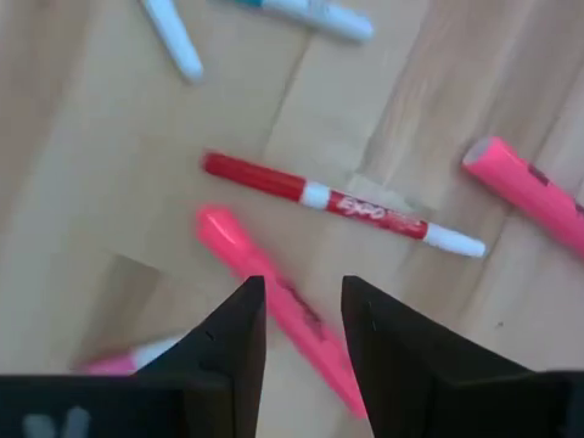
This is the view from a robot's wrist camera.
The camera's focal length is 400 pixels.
end effector to the fatter pink marker at (562, 219) axial	6.9 centimetres
the slim red marker at (343, 208) camera distance	18.0 centimetres
lateral correction for the slim red marker at (343, 208)	right
lateral correction for the fatter pink marker at (562, 219)	right: 12.3 centimetres
